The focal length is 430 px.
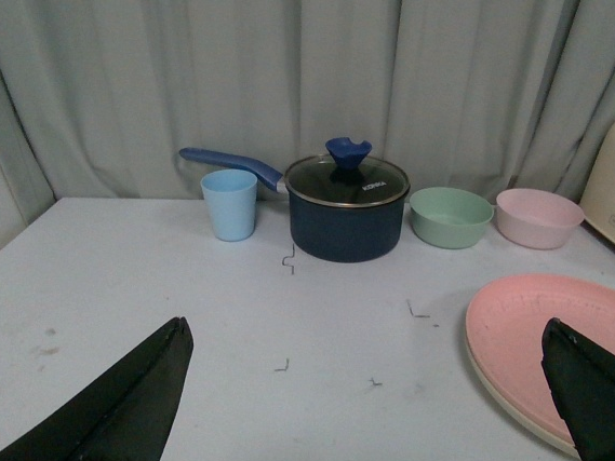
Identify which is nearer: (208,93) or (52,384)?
(52,384)

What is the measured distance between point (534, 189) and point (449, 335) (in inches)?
14.42

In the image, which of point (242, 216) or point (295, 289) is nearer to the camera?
point (295, 289)

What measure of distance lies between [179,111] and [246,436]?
45.6 centimetres

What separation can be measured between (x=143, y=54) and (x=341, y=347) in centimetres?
44.8

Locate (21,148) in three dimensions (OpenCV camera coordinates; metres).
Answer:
(-0.423, -0.121, 0.642)

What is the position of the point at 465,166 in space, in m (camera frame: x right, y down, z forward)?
(0.248, -0.100, 0.671)

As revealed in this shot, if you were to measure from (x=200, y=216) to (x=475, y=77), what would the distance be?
453 mm

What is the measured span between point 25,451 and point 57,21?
643 millimetres

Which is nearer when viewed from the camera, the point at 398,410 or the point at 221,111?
the point at 398,410

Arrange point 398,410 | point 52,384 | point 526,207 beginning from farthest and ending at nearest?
point 526,207, point 52,384, point 398,410

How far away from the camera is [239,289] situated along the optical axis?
52.6cm

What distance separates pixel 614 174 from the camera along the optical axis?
23.37 inches

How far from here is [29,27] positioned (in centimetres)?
54.9

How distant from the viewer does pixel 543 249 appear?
60.5 centimetres

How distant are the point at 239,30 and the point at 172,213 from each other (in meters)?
0.298

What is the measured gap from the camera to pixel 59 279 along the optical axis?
546mm

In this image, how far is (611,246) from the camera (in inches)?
24.31

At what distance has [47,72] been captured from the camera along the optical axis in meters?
0.581

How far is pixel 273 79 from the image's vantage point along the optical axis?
0.591 meters

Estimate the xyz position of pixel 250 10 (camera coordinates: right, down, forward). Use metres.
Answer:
(-0.072, -0.276, 0.539)

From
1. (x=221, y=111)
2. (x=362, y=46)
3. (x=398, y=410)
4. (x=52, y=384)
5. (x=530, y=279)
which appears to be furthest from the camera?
(x=221, y=111)

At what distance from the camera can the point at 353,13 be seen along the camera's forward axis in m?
0.536
